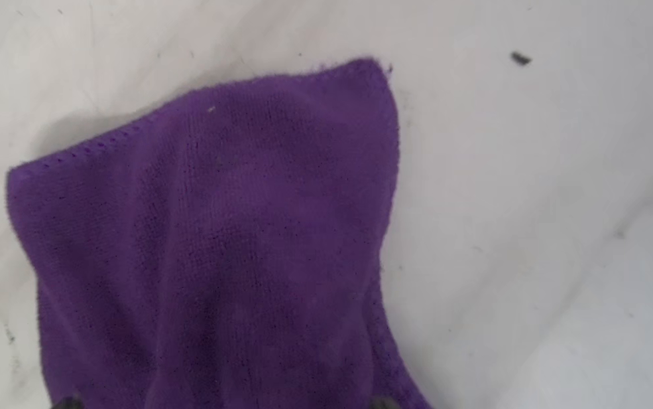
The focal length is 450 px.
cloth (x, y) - (x=225, y=289)
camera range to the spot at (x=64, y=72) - 0.133m
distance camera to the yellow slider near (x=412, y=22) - yellow slider not visible
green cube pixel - not in view
